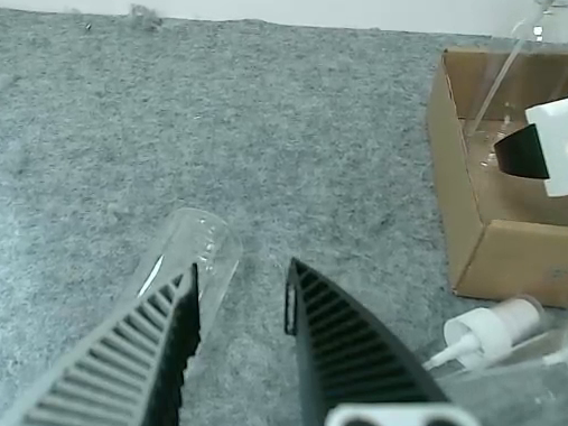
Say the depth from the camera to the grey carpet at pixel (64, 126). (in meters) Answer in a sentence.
The estimated depth of the grey carpet at pixel (64, 126) from the camera is 0.347 metres.
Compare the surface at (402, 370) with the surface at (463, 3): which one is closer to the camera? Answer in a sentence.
Between the surface at (402, 370) and the surface at (463, 3), the one more in the foreground is the surface at (402, 370).
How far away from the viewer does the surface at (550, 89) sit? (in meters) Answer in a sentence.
The surface at (550, 89) lies at roughly 0.329 metres from the camera.
